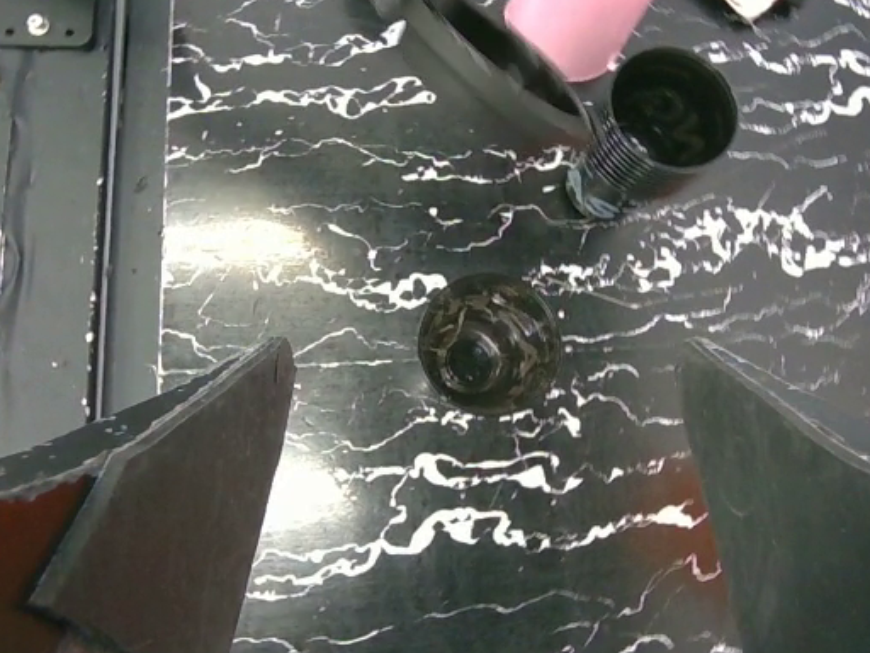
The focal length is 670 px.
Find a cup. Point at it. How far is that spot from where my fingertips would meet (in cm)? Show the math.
Where the fingertips would meet: pixel (483, 354), depth ≈ 14.9 cm
Cup: pixel (666, 123), depth ≈ 46.9 cm
Forward = object depth − fingertip depth = 46.9 − 14.9 = 32.0 cm
Right of the fingertips ≈ 12.6 cm
Down from the fingertips ≈ -12.1 cm
Straight-line distance = √(forward² + right² + down²) = √(32.0² + 12.6² + (-12.1)²) = 36.5 cm
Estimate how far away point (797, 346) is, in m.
0.542
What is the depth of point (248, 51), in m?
0.524
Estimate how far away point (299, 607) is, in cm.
43.2
